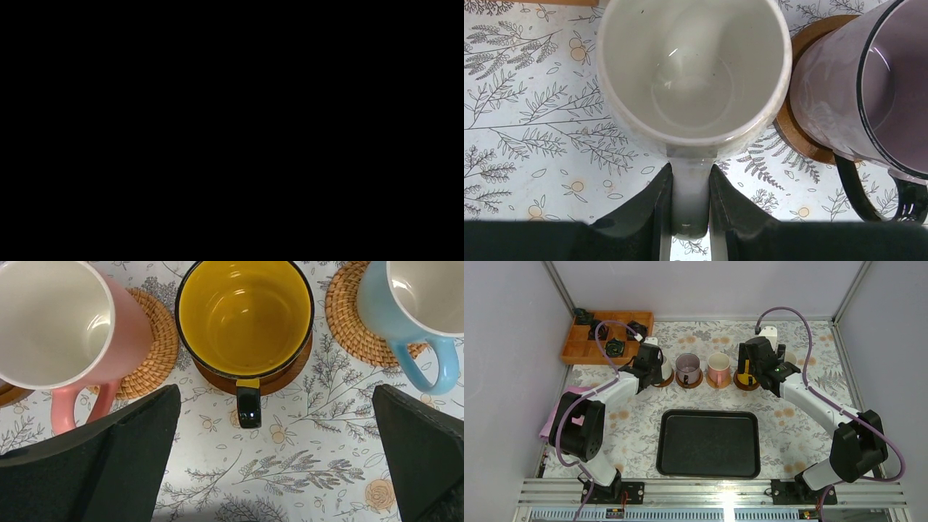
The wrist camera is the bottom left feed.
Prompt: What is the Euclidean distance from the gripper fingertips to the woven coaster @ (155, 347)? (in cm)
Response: 18.3 centimeters

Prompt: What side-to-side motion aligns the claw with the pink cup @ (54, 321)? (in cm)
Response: Left: 16.6 centimeters

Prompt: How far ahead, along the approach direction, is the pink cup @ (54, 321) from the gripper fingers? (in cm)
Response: 9.6 centimeters

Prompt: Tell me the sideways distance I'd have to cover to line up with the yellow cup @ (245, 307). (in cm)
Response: Left: 2.9 centimeters

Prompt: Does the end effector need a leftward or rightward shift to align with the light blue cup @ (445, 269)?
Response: Right

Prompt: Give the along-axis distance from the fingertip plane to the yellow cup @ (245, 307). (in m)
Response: 0.141 meters

